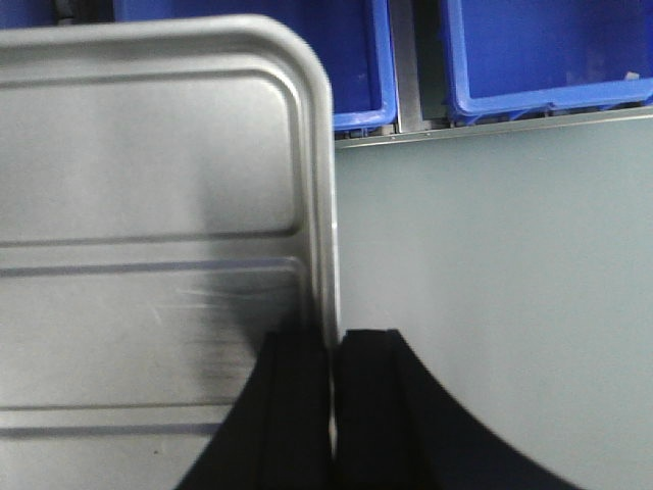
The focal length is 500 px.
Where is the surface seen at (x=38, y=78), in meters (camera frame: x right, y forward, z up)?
(-0.065, 0.114, 0.034)

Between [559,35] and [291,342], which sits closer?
[291,342]

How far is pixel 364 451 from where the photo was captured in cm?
7.8

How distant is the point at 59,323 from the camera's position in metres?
0.128

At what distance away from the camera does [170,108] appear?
11.6cm

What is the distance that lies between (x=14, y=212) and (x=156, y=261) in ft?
0.115

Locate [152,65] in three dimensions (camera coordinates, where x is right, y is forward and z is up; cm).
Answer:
(-3.9, 11.3, 3.6)

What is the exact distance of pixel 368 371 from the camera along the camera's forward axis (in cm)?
9.6

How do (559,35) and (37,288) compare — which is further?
(559,35)

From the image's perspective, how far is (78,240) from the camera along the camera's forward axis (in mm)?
123

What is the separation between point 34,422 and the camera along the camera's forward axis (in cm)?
13.5

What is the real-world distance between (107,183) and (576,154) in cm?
90.6

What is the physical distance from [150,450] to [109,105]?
0.090m

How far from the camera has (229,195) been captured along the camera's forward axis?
0.395 ft

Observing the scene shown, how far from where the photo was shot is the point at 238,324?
128mm

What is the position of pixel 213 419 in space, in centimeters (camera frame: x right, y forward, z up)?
(-3.0, 13.4, -5.0)

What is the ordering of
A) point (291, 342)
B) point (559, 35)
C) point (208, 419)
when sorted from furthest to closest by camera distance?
point (559, 35), point (208, 419), point (291, 342)

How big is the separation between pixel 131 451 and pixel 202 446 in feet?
0.063

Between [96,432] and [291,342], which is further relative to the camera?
[96,432]

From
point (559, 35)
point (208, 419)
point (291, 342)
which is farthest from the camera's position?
point (559, 35)

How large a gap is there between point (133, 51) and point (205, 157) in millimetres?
27

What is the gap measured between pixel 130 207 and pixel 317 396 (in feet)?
0.218

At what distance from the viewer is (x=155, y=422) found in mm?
134
